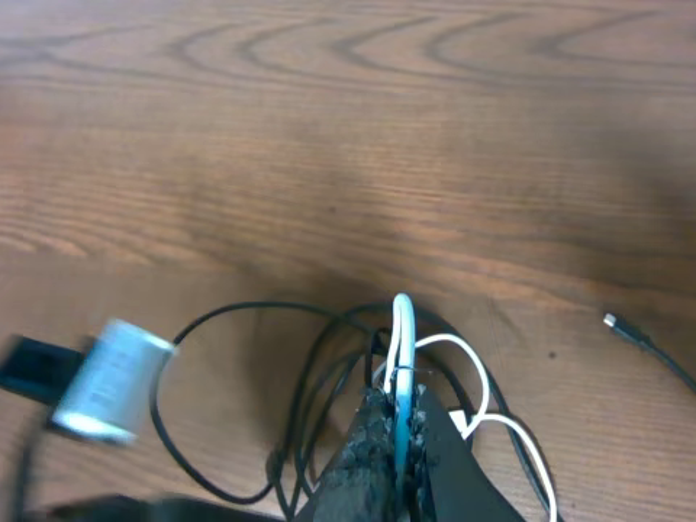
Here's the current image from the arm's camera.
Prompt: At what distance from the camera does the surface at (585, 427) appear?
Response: 0.300 m

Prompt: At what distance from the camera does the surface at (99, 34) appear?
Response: 0.590 m

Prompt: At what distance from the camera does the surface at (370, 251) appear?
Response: 0.389 m

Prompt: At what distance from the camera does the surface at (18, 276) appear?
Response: 0.480 m

